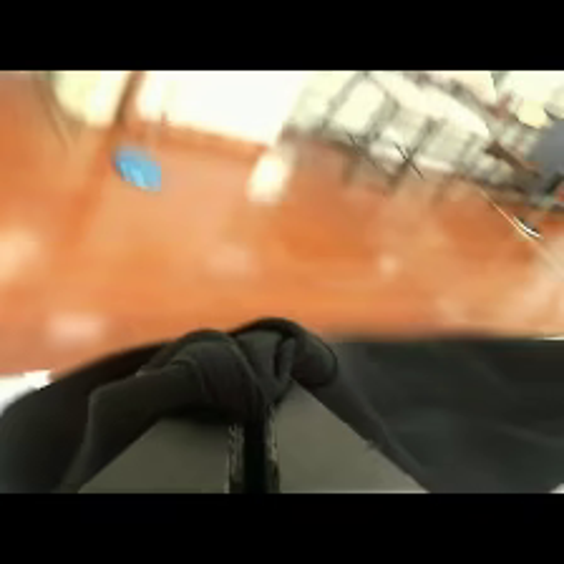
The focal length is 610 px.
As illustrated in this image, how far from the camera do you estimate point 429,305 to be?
57.34 inches
